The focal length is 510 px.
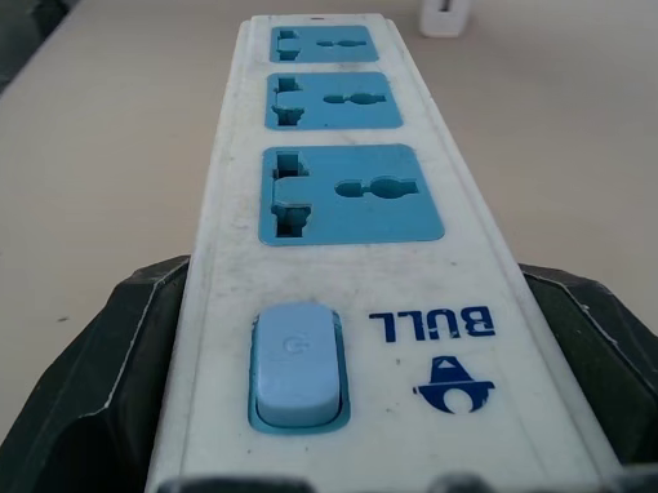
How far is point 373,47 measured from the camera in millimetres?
151

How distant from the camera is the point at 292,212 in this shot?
0.094 m

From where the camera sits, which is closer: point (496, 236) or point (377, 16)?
point (496, 236)

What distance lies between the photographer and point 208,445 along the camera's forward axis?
62mm

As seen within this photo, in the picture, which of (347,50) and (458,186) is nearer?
(458,186)

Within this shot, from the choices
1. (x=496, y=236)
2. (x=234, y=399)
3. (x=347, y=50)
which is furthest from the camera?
(x=347, y=50)

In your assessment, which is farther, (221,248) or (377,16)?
(377,16)

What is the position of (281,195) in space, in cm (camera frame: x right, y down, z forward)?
(-0.9, -1.0, 9.5)

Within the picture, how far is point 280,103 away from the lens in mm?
123

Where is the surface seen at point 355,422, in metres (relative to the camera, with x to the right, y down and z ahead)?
(0.003, 0.022, 0.064)

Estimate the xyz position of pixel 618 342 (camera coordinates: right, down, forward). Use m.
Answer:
(0.038, 0.013, 0.069)

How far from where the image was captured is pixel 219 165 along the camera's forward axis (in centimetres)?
10.5

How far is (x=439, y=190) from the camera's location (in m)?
0.098

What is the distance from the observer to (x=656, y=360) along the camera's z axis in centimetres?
6.6

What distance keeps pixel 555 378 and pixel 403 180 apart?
0.047 meters

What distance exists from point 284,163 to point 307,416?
0.196 feet

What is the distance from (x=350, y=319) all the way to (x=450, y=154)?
0.170ft

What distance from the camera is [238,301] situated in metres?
0.076

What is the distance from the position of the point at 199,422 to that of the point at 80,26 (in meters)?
0.261

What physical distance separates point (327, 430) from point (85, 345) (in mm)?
33

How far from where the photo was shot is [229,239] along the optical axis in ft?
0.282

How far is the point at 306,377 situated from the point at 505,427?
0.082 ft

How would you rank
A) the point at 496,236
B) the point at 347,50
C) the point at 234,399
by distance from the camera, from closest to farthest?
the point at 234,399, the point at 496,236, the point at 347,50
